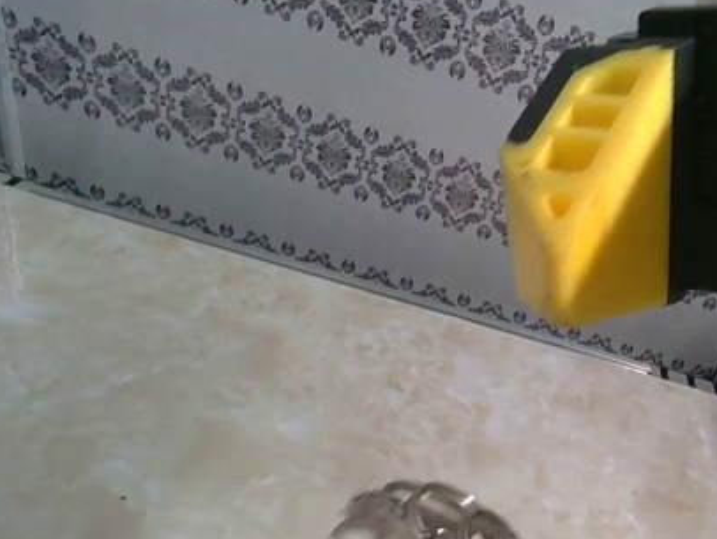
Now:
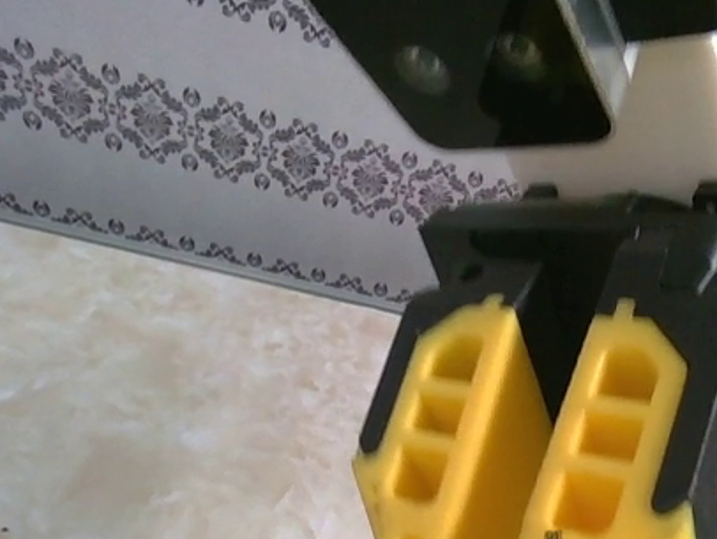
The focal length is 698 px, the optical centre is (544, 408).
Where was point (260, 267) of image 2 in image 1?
[353, 274]
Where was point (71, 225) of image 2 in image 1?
[187, 227]
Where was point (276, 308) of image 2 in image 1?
[368, 312]
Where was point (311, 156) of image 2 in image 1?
[408, 171]
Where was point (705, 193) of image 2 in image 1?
moved
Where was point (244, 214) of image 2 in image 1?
[342, 223]
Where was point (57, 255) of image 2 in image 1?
[176, 254]
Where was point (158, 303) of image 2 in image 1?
[262, 301]
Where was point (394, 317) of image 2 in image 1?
[477, 326]
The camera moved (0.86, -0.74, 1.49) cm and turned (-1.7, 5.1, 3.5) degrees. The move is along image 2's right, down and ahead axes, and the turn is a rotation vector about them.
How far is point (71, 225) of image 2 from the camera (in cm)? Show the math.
In image 1: (187, 227)
Lens distortion: too large to triangulate
Depth ≈ 62.1 cm
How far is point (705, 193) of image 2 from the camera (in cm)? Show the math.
In image 1: it moved, so can't triangulate
Depth ≈ 13.7 cm
